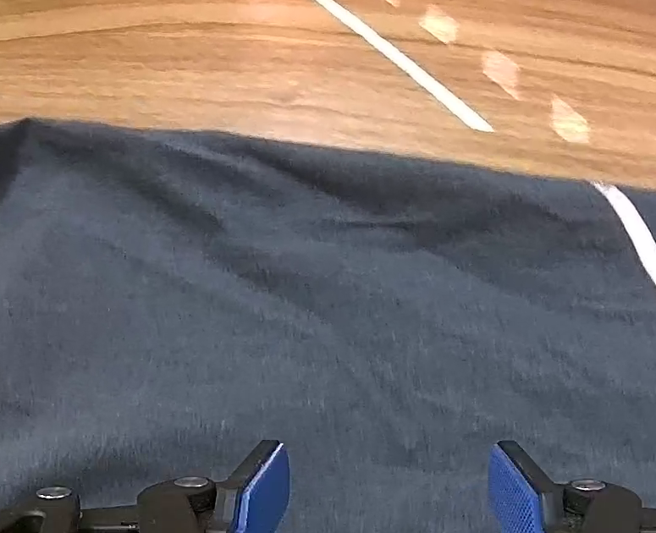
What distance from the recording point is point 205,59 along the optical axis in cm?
33.6

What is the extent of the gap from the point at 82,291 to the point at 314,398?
0.365ft

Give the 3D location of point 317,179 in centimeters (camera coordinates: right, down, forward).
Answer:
(-0.5, -3.7, 26.7)

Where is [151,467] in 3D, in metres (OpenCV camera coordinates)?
(-0.066, 0.073, 0.216)

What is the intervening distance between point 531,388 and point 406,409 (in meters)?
0.050

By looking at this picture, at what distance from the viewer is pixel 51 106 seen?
329 mm

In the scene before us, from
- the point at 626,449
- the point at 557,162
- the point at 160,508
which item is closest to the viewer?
the point at 160,508

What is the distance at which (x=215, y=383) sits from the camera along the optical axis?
23.7cm

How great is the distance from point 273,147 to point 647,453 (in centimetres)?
20.4

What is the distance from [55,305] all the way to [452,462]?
0.176 m

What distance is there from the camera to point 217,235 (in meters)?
0.267

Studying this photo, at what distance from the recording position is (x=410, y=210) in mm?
258

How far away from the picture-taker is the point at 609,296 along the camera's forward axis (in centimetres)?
24.5

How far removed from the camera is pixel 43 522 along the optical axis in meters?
0.078

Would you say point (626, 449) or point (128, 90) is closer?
point (626, 449)

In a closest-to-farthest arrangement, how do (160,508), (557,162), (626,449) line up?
1. (160,508)
2. (626,449)
3. (557,162)

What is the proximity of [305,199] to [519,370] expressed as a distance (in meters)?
0.114

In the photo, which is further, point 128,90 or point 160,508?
point 128,90

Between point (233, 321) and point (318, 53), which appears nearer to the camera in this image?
point (233, 321)

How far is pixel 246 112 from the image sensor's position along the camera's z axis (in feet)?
1.024

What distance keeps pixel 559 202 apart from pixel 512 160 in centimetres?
4.7

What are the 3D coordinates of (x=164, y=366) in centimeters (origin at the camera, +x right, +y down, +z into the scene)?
(-6.6, 3.9, 24.1)

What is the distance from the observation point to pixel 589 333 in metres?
0.238
